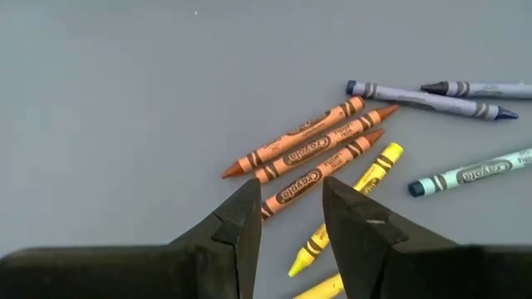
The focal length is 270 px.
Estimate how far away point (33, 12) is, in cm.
19.2
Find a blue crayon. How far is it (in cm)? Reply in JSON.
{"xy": [433, 102], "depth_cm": 15.3}
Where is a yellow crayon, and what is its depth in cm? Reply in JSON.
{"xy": [317, 243], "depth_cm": 14.3}
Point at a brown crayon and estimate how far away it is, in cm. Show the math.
Position in the image: (338, 113)
Endpoints: (222, 177), (362, 100)
Apparent span = sqrt((362 - 222)^2 + (177 - 100)^2) = 160 px
True span ≈ 9.2 cm
Distance = focal length * true span / apparent span = 270 * 9.2 / 160 = 15.5 cm
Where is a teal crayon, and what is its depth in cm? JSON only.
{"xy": [466, 174], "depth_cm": 14.5}
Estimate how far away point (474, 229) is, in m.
0.142
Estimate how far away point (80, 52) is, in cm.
18.3
